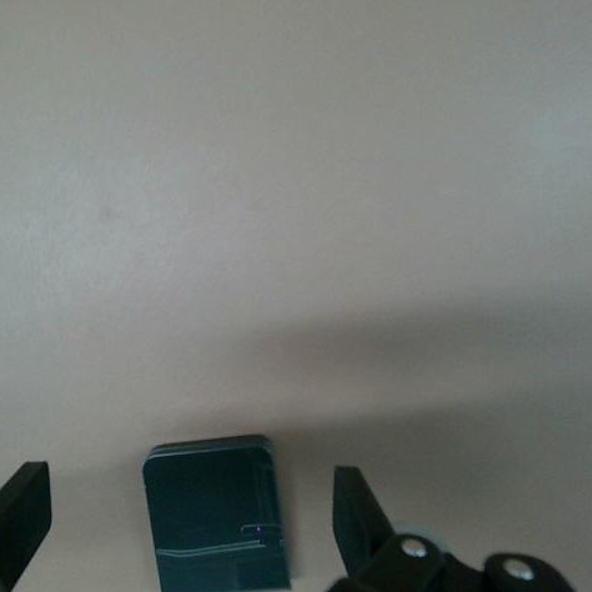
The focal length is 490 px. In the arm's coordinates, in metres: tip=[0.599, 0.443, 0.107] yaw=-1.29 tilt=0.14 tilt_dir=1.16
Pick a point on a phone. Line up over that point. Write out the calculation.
Phone: at (220, 513)
Where the gripper would land: (227, 403)
Gap right in the image ≈ -0.003 m
Gap up in the image ≈ -0.056 m
Image right, in the arm's axes = (cos(yaw), sin(yaw)) = (cos(-1.29), sin(-1.29)) = (0.277, -0.961)
Image up, in the arm's axes = (-sin(yaw), cos(yaw)) = (0.961, 0.277)
Move = gap right · image right + gap up · image up = -0.003 · (0.277, -0.961) + (-0.056) · (0.961, 0.277) = (-0.055, -0.013) m
Target = tip + move = (0.599, 0.443) + (-0.055, -0.013) = (0.544, 0.430) m
Length of the move = √((-0.055)² + (-0.013)²) = 0.057 m
Lined up already (within 0.02 m)? 0.057 ≥ 0.02, so no
